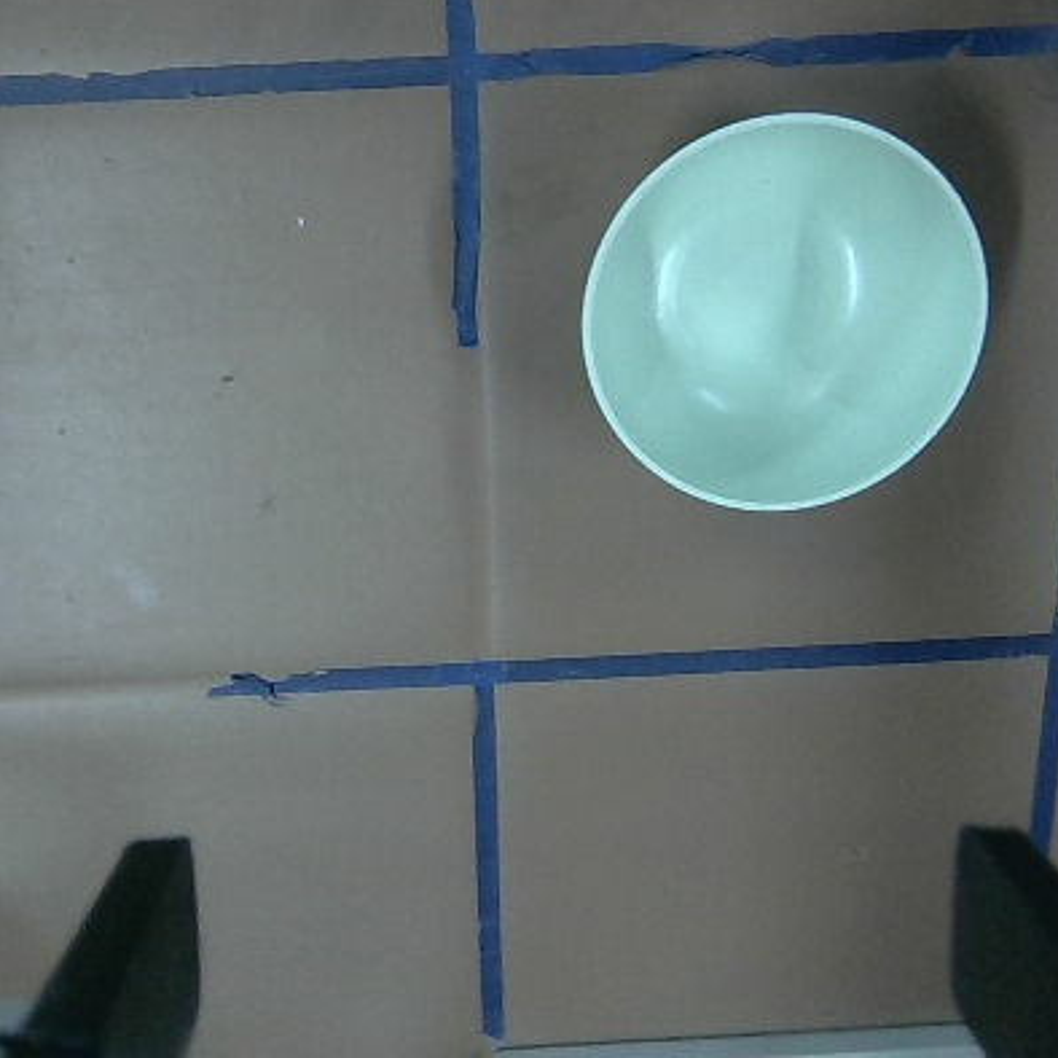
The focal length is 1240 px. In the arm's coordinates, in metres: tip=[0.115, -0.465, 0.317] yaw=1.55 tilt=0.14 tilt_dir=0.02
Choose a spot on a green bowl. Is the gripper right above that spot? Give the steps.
Green bowl: pixel (788, 285)
Spot straight below the gripper: (503, 374)
Gap right in the picture ~ 0.105 m
Gap up in the picture ~ 0.033 m
Picture right, in the arm's axes = (cos(yaw), sin(yaw)) = (cos(1.55), sin(1.55)) = (0.021, 1.000)
Picture up, in the arm's axes = (-sin(yaw), cos(yaw)) = (-1.000, 0.021)
Move = gap right * picture right + gap up * picture up = 0.105 * (0.021, 1.000) + 0.033 * (-1.000, 0.021) = (-0.031, 0.106) m
New position = tip + move = (0.115, -0.465) + (-0.031, 0.106) = (0.084, -0.359) m
Distance to move = sqrt((-0.031)**2 + 0.106**2) = 0.110 m
Lined up (within 0.02 m)? 0.110 >= 0.02, so no
